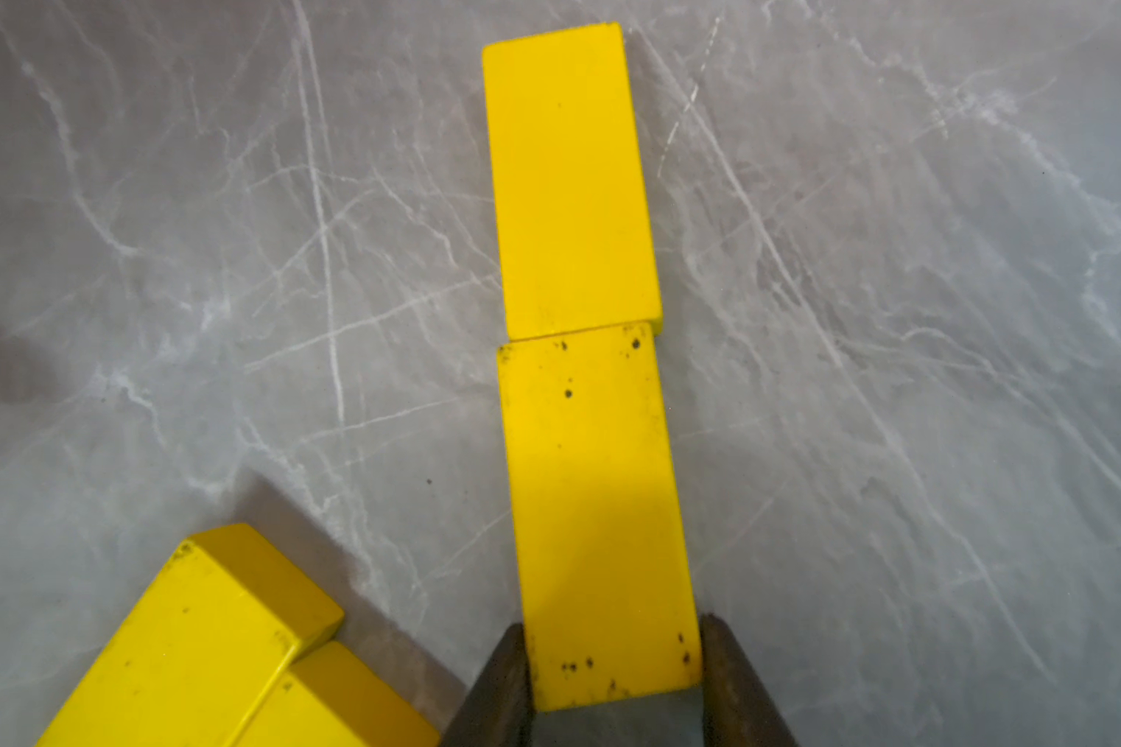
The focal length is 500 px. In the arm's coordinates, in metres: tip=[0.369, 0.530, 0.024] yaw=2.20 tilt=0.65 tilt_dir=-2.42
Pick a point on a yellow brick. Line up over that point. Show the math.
Yellow brick: pixel (593, 500)
Spot straight below the gripper: (621, 649)
Error right in the picture ≈ -0.006 m
Error up in the picture ≈ 0.026 m
Picture right, in the arm's axes = (cos(yaw), sin(yaw)) = (cos(2.20), sin(2.20)) = (-0.589, 0.808)
Picture up, in the arm's axes = (-sin(yaw), cos(yaw)) = (-0.808, -0.589)
Move = error right × picture right + error up × picture up = -0.006 × (-0.589, 0.808) + 0.026 × (-0.808, -0.589) = (-0.017, -0.020) m
New position = tip + move = (0.369, 0.530) + (-0.017, -0.020) = (0.352, 0.510) m
Length of the move = √((-0.017)² + (-0.020)²) = 0.026 m
Lined up before moving (within 0.02 m)? 0.026 ≥ 0.02, so no
